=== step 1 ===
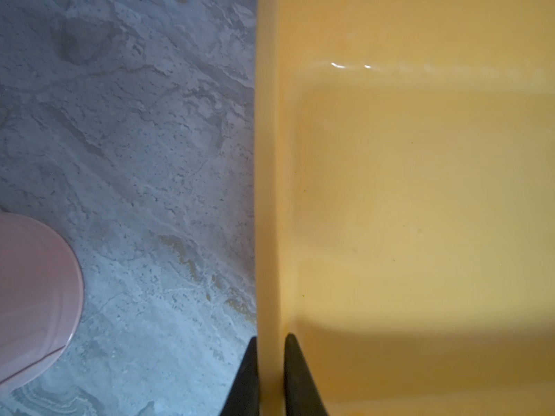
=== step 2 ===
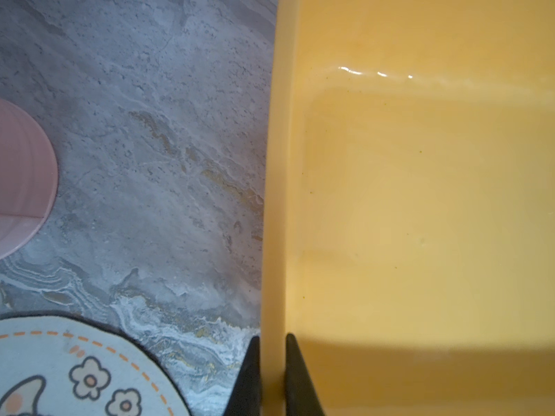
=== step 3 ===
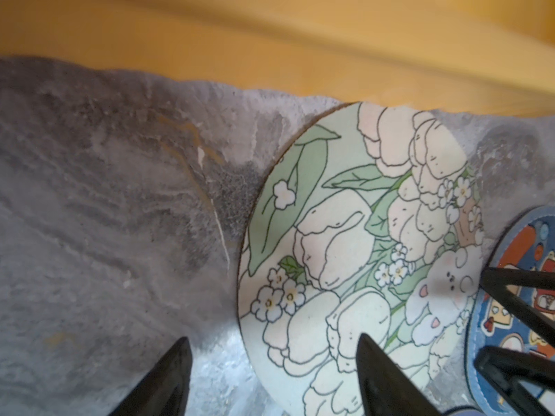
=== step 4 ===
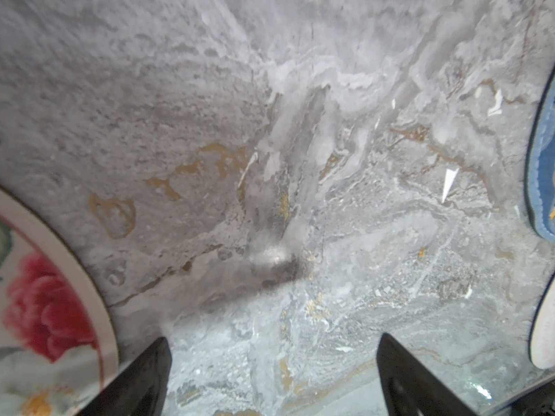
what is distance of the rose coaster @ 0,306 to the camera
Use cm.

Roughly 7.4 cm.

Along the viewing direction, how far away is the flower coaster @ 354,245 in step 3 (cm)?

Roughly 12.7 cm.

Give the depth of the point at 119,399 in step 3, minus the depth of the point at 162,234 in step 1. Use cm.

-5.2 cm.

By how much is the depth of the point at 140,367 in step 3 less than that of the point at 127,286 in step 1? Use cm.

4.4 cm.

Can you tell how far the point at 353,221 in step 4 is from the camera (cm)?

Roughly 11.7 cm.

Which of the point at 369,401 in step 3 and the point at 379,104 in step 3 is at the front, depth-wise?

The point at 369,401 in step 3.

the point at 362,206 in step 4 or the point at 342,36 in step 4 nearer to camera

The point at 342,36 in step 4.

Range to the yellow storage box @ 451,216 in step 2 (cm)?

Roughly 14.8 cm.

